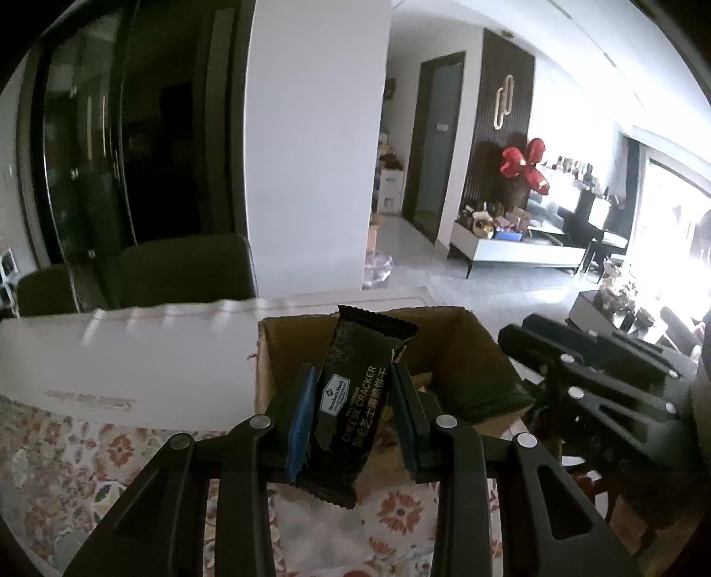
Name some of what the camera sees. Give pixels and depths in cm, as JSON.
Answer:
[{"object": "open cardboard box", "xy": [449, 329], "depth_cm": 31.6}, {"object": "white strip", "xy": [133, 355], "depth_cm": 37.1}, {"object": "black cheese cracker packet", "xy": [356, 400], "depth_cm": 10.9}]

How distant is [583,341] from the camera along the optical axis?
0.12 meters

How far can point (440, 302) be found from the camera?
1866 mm

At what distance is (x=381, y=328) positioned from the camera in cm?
12.8

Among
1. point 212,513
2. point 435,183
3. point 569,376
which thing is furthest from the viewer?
point 435,183

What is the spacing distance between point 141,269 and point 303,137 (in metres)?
0.85

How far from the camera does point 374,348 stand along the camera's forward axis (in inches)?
4.81

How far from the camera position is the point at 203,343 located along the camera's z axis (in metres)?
0.42

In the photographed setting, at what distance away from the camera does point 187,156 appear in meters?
1.05

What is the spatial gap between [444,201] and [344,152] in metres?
1.71

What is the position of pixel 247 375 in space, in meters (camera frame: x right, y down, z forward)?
(-0.158, 0.111, 0.382)

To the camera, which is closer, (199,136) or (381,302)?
(381,302)

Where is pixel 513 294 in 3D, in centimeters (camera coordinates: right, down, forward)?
(140.0, -6.3, 209.2)

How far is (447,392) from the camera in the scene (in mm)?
334

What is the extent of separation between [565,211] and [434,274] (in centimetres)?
207.7

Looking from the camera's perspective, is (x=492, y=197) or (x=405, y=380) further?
(x=492, y=197)

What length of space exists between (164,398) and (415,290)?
544 mm

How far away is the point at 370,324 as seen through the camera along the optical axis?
0.427 feet
